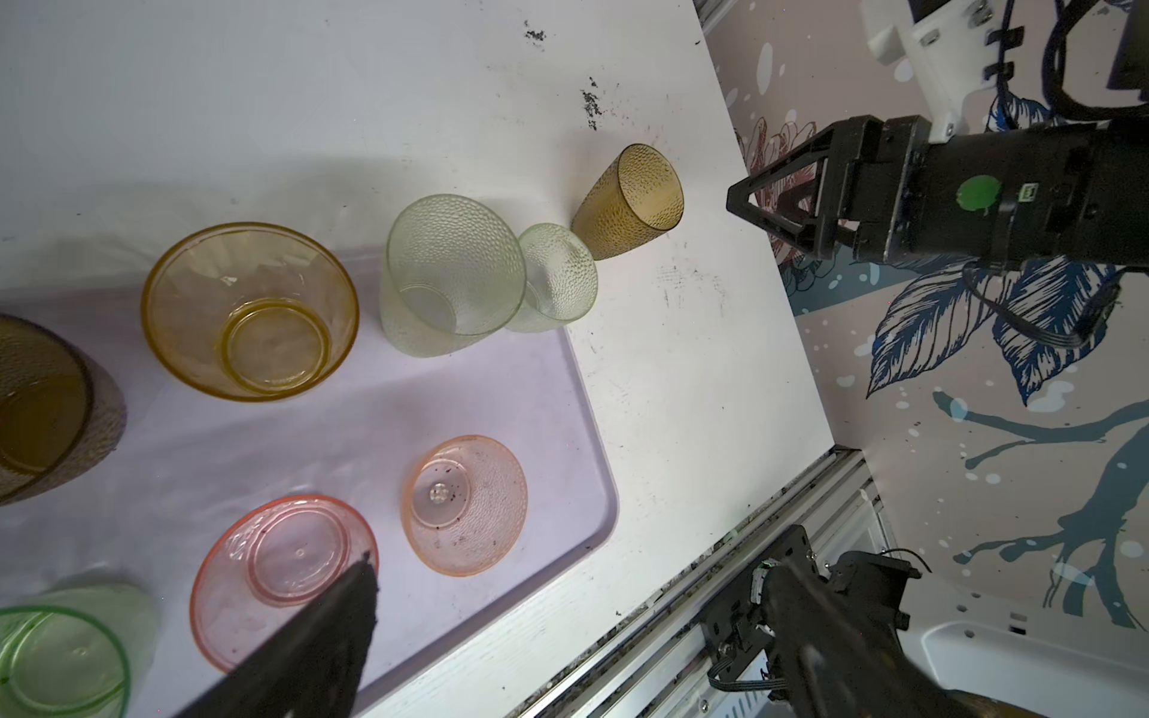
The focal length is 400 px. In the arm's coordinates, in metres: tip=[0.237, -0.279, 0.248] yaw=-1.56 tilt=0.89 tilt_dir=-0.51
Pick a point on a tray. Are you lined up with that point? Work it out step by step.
Tray: pixel (209, 457)
Spot straight below the gripper: (394, 508)
Gap right in the image ≈ -0.107 m
Gap up in the image ≈ 0.032 m
Image right, in the arm's axes = (cos(yaw), sin(yaw)) = (cos(-1.56), sin(-1.56)) = (0.011, -1.000)
Image up, in the arm's axes = (-sin(yaw), cos(yaw)) = (1.000, 0.011)
Move = gap right × image right + gap up × image up = -0.107 × (0.011, -1.000) + 0.032 × (1.000, 0.011) = (0.031, 0.107) m
New position = tip + move = (0.237, -0.279) + (0.031, 0.107) = (0.268, -0.172) m
Distance to move = √(0.031² + 0.107²) = 0.111 m
Lined up (within 0.02 m)? 0.111 ≥ 0.02, so no
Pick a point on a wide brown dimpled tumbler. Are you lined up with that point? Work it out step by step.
Wide brown dimpled tumbler: pixel (608, 215)
Spot straight below the gripper: (394, 508)
Gap right in the image ≈ 0.139 m
Gap up in the image ≈ 0.225 m
Image right, in the arm's axes = (cos(yaw), sin(yaw)) = (cos(-1.56), sin(-1.56)) = (0.011, -1.000)
Image up, in the arm's axes = (-sin(yaw), cos(yaw)) = (1.000, 0.011)
Move = gap right × image right + gap up × image up = 0.139 × (0.011, -1.000) + 0.225 × (1.000, 0.011) = (0.227, -0.137) m
New position = tip + move = (0.237, -0.279) + (0.227, -0.137) = (0.464, -0.416) m
Distance to move = √(0.227² + (-0.137)²) = 0.265 m
Lined up (within 0.02 m)? 0.265 ≥ 0.02, so no
